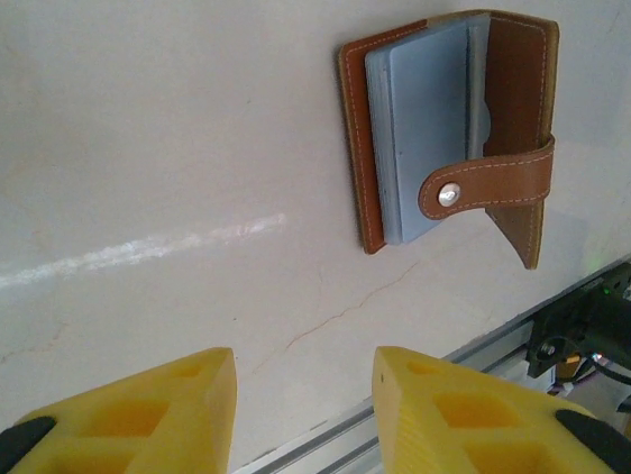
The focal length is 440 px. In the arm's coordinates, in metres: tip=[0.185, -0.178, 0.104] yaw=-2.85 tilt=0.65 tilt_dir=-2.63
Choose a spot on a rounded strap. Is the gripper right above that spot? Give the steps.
Rounded strap: at (493, 180)
Going straight down, the gripper lands at: (157, 237)
Gap right in the picture ~ 0.109 m
Gap up in the picture ~ 0.018 m
Picture right, in the arm's axes = (cos(yaw), sin(yaw)) = (cos(-2.85), sin(-2.85)) = (-0.958, -0.287)
Picture up, in the arm's axes = (-sin(yaw), cos(yaw)) = (0.287, -0.958)
Move = gap right * picture right + gap up * picture up = 0.109 * (-0.958, -0.287) + 0.018 * (0.287, -0.958) = (-0.099, -0.049) m
Goal = tip + move = (0.185, -0.178) + (-0.099, -0.049) = (0.086, -0.227) m
Length of the move = sqrt((-0.099)**2 + (-0.049)**2) = 0.110 m
Lined up (within 0.02 m)? 0.110 >= 0.02, so no
